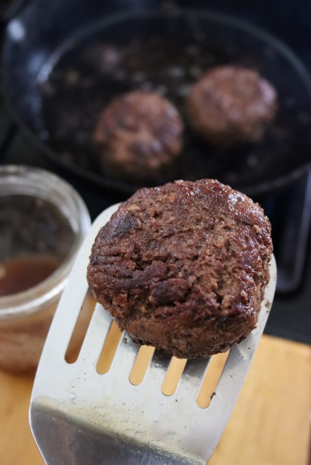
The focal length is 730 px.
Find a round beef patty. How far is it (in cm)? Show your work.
Pixel: (183, 266)
Opposite edges: (95, 297), (270, 238)
Size in pixels = sqrt((270 - 95)**2 + (297 - 238)**2) = 185 px
True size ~ 7.8 cm
Depth = focal length * true size / size in pixels = 730 * 7.8 / 185 = 30.8 cm
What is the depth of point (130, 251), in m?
0.309
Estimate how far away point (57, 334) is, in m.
0.329
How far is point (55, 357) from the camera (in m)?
0.327
